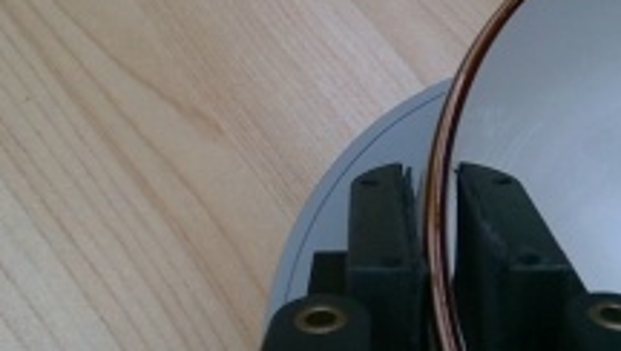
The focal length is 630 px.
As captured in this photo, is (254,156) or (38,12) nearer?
(254,156)

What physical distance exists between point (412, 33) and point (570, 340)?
5.17 inches

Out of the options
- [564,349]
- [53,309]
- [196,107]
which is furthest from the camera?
[196,107]

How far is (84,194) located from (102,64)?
0.128 ft

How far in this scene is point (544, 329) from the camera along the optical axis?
70 millimetres

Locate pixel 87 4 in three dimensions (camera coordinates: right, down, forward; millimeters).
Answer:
(-64, -50, 189)

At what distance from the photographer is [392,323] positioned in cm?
7.4

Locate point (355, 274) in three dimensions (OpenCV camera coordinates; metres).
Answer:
(0.005, 0.012, 0.075)

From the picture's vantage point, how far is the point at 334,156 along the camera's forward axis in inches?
6.46

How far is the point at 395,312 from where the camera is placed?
74 mm

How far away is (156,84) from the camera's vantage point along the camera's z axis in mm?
176

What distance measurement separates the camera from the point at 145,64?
0.179 metres

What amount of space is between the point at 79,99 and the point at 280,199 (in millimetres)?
62

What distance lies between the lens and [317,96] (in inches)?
6.78

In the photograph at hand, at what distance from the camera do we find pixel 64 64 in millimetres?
180

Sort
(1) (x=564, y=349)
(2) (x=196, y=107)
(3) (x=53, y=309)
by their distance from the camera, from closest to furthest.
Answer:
(1) (x=564, y=349) < (3) (x=53, y=309) < (2) (x=196, y=107)

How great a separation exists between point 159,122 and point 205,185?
0.023 metres

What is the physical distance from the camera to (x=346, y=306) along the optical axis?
0.071m

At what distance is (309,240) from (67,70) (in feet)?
0.277

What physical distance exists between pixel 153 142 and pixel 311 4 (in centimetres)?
6.1

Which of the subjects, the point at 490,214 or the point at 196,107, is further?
the point at 196,107

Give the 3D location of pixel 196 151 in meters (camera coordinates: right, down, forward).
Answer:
(-0.029, -0.006, 0.167)

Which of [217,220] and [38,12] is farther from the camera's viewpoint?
[38,12]
